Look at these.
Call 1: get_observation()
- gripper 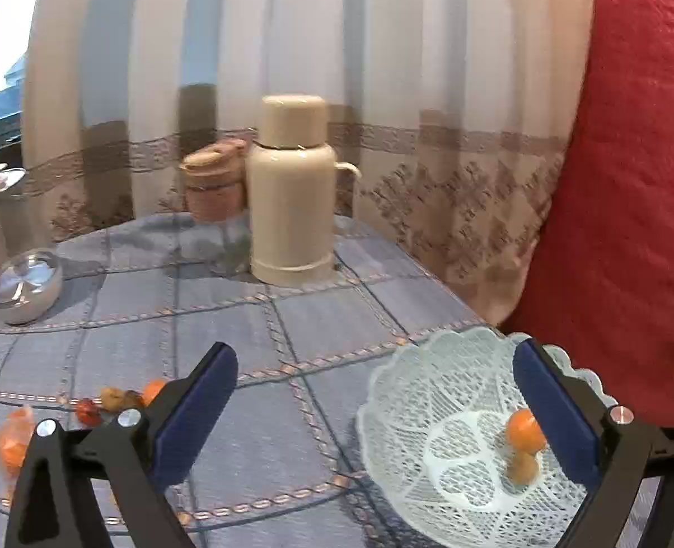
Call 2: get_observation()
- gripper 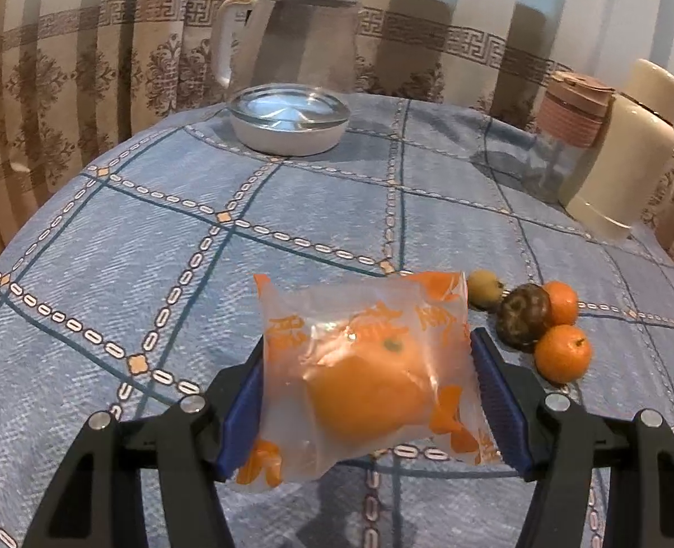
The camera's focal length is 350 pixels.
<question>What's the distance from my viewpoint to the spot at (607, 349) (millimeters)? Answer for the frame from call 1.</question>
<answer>Approximately 769 mm.</answer>
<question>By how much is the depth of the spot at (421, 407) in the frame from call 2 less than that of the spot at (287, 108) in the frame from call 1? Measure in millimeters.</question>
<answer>283 mm.</answer>
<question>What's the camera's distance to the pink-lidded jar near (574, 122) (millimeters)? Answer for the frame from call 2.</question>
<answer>Approximately 304 mm.</answer>
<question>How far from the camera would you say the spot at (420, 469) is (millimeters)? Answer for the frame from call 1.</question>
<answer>Approximately 235 mm.</answer>
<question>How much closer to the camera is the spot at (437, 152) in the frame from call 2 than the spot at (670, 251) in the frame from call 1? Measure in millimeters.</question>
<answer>158 mm.</answer>
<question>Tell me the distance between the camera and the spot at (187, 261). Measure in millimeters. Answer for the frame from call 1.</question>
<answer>Approximately 506 mm.</answer>
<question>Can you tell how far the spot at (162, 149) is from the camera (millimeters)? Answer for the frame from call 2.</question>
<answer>Approximately 292 mm.</answer>
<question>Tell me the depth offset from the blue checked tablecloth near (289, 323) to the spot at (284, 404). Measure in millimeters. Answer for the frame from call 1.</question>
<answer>Approximately -95 mm.</answer>
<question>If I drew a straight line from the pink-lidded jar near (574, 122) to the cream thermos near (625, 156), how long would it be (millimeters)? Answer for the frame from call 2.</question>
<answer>Approximately 82 mm.</answer>
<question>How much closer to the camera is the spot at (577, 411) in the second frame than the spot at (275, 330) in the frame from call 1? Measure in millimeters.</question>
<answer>314 mm.</answer>
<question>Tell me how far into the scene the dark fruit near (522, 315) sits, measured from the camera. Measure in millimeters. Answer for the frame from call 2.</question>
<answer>Approximately 199 mm.</answer>
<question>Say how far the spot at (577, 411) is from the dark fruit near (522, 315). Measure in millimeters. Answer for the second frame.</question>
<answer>Approximately 148 mm.</answer>
